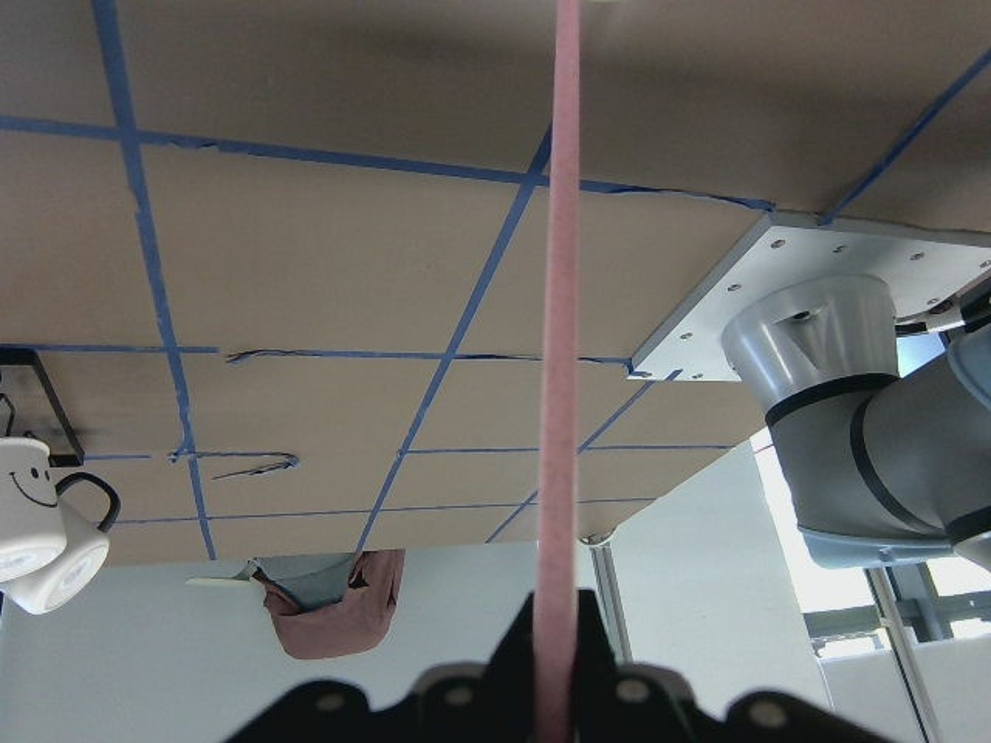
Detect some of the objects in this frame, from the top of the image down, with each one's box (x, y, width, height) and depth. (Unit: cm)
black metal stand: [0, 348, 85, 119]; 64.0 cm
white smiley mug: [0, 438, 67, 144]; 53.6 cm
white smiley mug: [0, 472, 121, 143]; 61.0 cm

